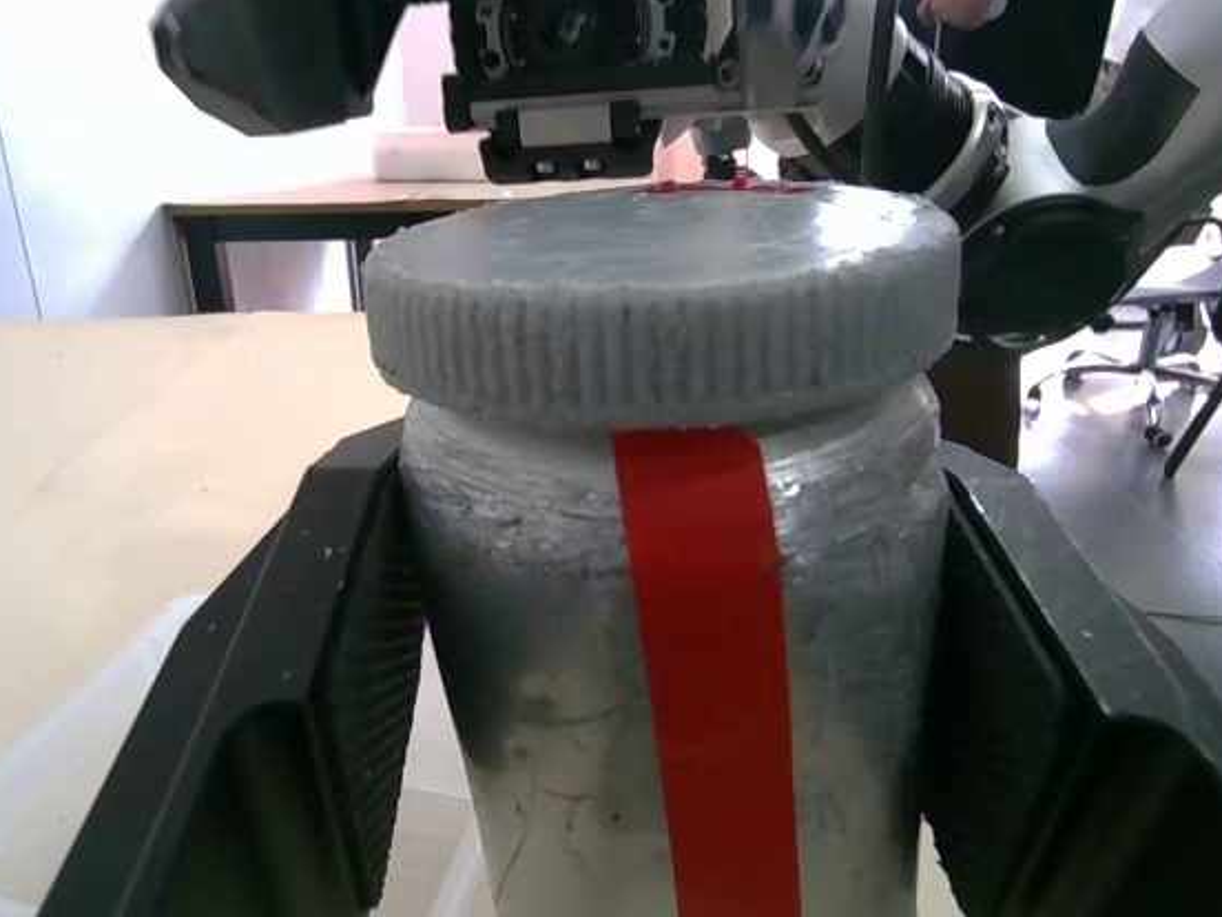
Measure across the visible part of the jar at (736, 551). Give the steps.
Actual size ≈ 4.4 cm
Endpoints: (417, 551), (939, 551)
Size in pixels = 939 - 417 = 522 px
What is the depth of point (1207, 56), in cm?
27.8
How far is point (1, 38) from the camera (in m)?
0.87
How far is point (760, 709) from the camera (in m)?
0.07
